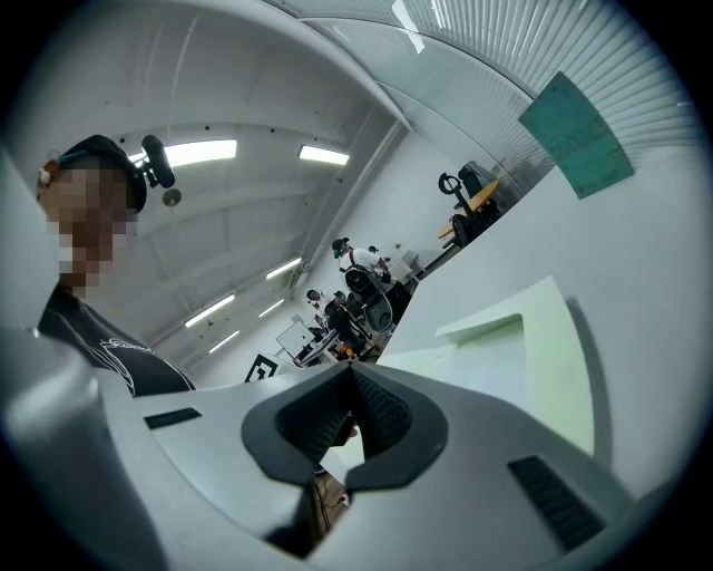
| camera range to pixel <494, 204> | 2156mm |
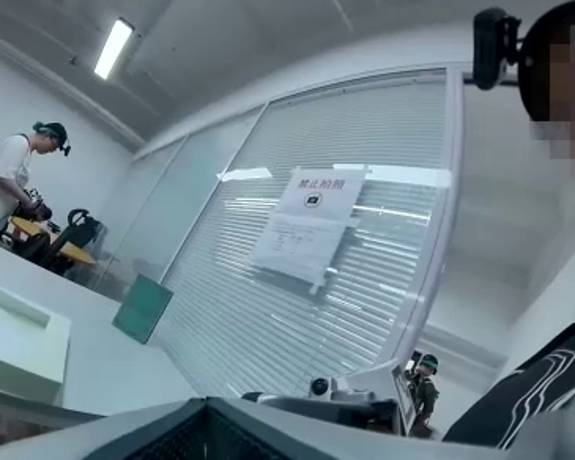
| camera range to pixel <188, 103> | 3487mm |
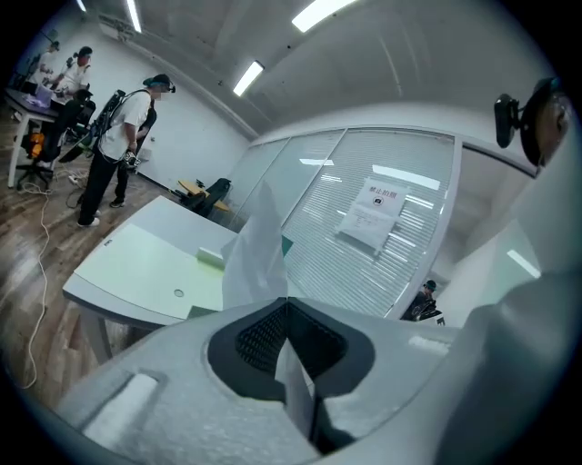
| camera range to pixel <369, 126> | 1113mm |
